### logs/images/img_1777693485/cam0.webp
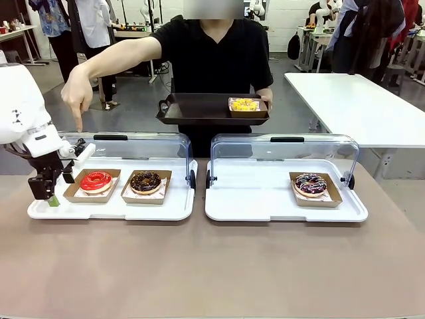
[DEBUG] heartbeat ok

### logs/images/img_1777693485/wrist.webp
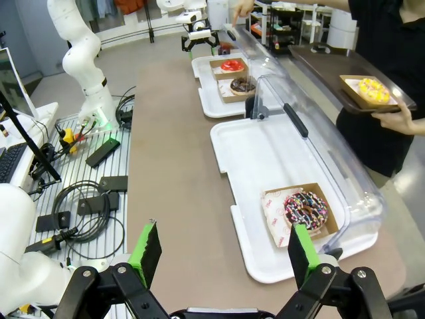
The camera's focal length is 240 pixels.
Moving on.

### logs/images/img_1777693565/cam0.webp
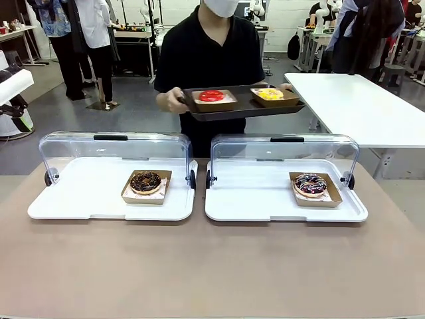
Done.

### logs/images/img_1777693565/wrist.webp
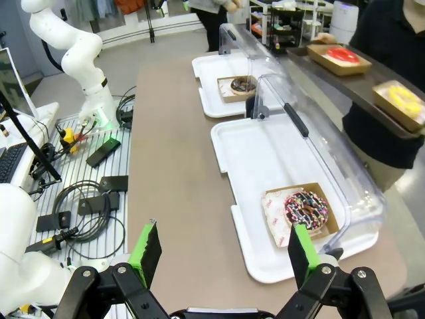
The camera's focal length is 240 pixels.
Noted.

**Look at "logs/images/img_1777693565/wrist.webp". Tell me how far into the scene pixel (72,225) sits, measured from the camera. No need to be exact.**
roughly 68 centimetres

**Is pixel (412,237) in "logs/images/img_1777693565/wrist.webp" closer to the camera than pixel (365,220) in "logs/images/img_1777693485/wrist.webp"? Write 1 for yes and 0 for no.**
0

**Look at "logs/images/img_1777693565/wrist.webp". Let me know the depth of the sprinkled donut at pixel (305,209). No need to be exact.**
roughly 47 centimetres

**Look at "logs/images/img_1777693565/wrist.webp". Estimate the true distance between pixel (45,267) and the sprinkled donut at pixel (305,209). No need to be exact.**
roughly 54 centimetres

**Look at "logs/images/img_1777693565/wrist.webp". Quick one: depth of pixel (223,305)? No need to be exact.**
roughly 40 centimetres

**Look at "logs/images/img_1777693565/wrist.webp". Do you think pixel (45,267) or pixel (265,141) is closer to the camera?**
pixel (45,267)

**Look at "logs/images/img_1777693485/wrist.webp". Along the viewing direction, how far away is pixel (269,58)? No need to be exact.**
roughly 65 centimetres

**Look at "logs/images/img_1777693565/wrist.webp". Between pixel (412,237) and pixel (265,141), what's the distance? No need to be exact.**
roughly 152 centimetres

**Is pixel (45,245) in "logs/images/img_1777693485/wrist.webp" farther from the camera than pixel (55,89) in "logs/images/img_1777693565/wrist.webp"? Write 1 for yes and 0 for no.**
0

